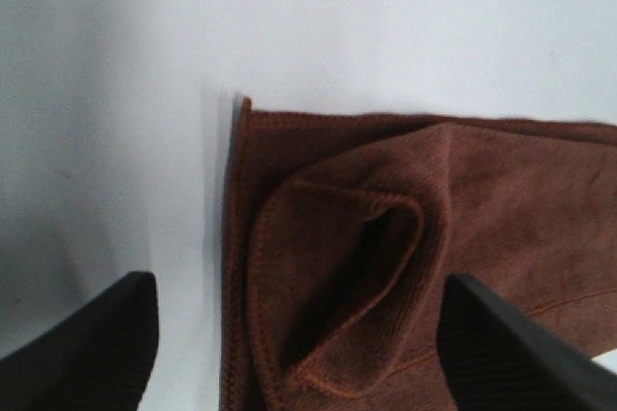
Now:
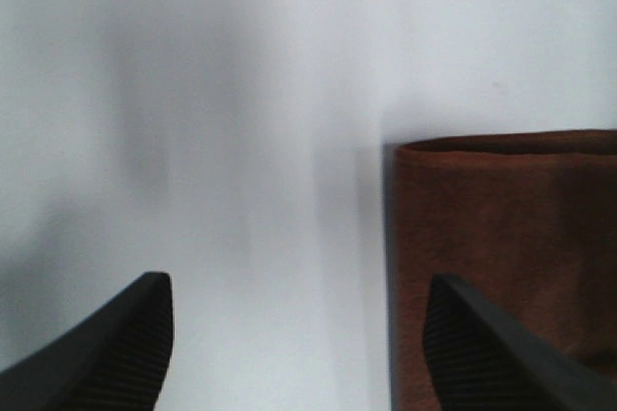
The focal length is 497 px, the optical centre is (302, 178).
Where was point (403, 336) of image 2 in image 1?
[471, 266]
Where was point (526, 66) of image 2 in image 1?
[583, 45]
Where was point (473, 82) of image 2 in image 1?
[551, 46]
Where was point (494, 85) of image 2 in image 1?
[563, 54]
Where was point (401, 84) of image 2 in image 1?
[506, 30]
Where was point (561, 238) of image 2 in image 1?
[584, 203]
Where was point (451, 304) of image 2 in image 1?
on the gripper
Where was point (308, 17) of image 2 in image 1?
out of view
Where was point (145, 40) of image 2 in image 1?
out of view
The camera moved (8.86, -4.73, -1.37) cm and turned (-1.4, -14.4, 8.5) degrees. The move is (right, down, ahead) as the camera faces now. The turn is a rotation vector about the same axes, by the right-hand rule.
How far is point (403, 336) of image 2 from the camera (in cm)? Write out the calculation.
Same point in image 1: (471, 266)
Lens distortion: small
Without the rotation = (471, 266) rotated by (1.4, 14.4, -8.5) degrees = (638, 225)
Shift in x = 638 - 403 = 235 px
Pixels from centre = 638 - 302 = 336 px
Depth = (focal length * move right - pixels from centre * move ahead) / shift = (497 * 8.86 - 336 * (-1.37)) / 235 = (4403.42 - (-460.32)) / 235 = 4863.74 / 235 = 20.7 cm
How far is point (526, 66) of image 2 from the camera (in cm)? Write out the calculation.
Same point in image 1: (583, 45)
Lens distortion: small
Without the rotation = (583, 45) rotated by (1.4, 14.4, -8.5) degrees = (752, -56)
Shift in x = 752 - 526 = 226 px
Pixels from centre = 752 - 302 = 450 px
Depth = (focal length * move right - pixels from centre * move ahead) / shift = (497 * 8.86 - 450 * (-1.37)) / 226 = (4403.42 - (-616.5)) / 226 = 5019.92 / 226 = 22.2 cm
